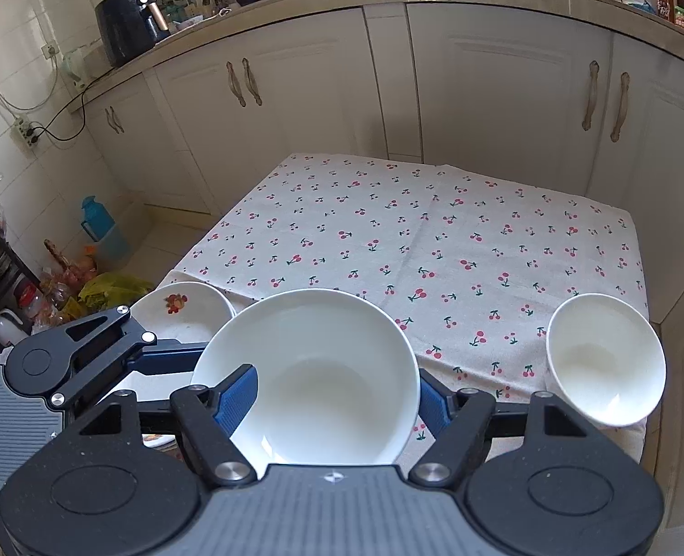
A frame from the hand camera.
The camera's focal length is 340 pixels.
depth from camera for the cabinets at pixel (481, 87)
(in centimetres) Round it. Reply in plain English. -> Close to 53 cm.
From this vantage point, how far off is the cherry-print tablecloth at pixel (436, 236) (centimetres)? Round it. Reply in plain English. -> About 37 cm.
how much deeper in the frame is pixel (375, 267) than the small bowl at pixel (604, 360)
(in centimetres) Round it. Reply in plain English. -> About 13 cm.
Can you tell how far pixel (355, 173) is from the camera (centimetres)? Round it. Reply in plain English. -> I'd say 48 cm.
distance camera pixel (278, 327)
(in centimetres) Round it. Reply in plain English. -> About 16 cm.
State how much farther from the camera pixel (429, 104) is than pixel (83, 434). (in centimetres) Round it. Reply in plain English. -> Around 56 cm, I think.
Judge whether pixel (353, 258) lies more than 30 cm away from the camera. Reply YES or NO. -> YES.
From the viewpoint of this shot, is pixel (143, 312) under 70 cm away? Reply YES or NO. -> YES.
